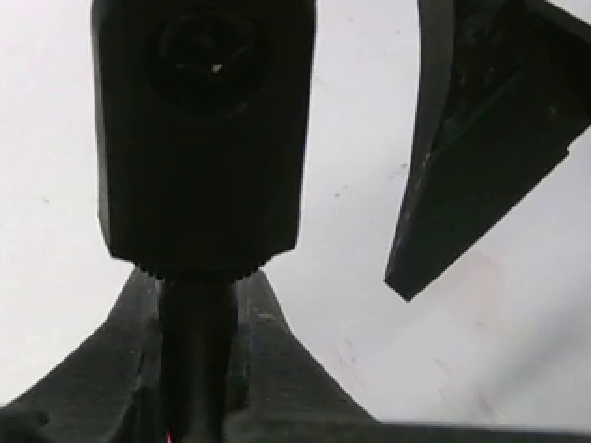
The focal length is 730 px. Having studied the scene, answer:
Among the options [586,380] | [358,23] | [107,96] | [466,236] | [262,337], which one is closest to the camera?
[107,96]

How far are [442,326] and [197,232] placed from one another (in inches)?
11.21

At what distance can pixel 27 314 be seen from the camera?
0.371 meters

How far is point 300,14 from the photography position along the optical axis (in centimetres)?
7.4

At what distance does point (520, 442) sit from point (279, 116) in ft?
0.175

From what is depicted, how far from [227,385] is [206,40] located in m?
0.040

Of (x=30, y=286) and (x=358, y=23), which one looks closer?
(x=30, y=286)

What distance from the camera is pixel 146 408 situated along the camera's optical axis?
3.18 inches

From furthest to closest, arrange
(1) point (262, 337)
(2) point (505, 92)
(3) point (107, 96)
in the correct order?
(2) point (505, 92)
(1) point (262, 337)
(3) point (107, 96)

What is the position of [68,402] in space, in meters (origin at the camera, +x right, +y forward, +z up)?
(-0.025, 0.080, -0.020)

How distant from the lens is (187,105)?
79 millimetres

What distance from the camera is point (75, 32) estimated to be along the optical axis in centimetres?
53.2

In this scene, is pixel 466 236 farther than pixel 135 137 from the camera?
Yes

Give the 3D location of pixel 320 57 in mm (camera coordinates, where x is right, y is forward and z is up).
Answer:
(17, 494, 111)

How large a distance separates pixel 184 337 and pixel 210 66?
0.044 meters

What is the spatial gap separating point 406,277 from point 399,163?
0.209 metres

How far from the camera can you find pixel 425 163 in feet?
0.673

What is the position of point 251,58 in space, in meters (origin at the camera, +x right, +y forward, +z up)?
(-0.005, 0.077, 0.017)

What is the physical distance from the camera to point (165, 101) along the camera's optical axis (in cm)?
7.8

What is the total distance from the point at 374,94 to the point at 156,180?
396mm

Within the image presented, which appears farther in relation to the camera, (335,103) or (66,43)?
(66,43)

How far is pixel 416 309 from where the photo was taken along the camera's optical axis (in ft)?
1.194

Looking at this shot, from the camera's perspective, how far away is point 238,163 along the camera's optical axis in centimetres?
8.4
